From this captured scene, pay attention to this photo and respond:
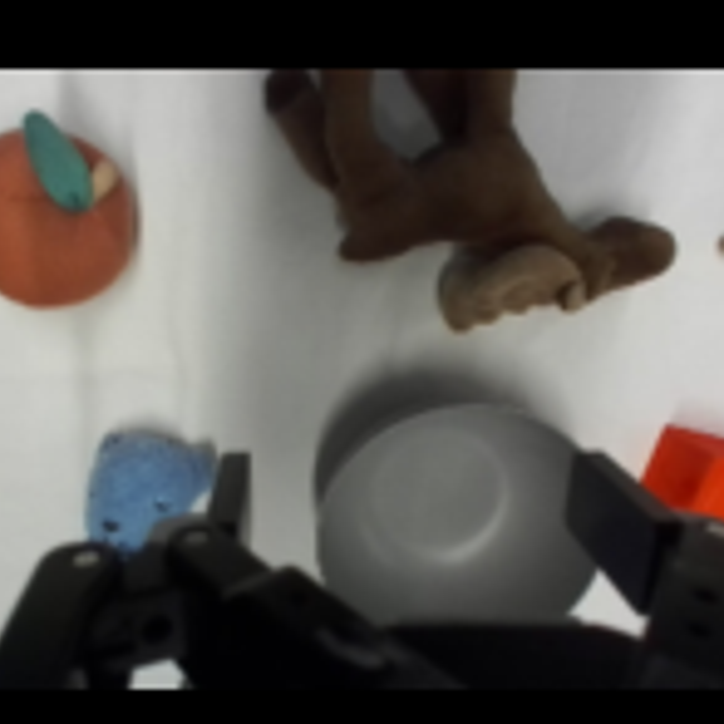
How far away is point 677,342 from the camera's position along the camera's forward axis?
0.414 meters

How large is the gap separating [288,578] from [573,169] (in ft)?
1.168

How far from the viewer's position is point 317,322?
38.5 cm

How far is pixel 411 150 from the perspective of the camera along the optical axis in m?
0.365

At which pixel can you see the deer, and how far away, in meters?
[455,199], 0.321 meters

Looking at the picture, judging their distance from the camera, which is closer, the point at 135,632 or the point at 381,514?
the point at 135,632

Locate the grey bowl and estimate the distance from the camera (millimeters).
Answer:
[450,514], 424 millimeters

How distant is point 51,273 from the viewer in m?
0.301

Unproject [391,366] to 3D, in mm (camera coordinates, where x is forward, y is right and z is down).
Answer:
(397, 19, 4)

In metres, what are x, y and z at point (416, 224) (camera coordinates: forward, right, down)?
(0.325, 0.028, -0.073)

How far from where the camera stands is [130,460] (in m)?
0.357

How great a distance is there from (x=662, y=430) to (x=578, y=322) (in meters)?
0.100

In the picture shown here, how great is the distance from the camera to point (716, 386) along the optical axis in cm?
42.4

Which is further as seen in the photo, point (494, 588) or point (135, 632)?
point (494, 588)

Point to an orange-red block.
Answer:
[721, 485]

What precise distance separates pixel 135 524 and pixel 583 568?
286 mm

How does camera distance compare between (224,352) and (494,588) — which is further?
(494,588)

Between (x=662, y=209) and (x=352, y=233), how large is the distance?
200mm

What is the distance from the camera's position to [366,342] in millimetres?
392

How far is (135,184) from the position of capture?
353 millimetres
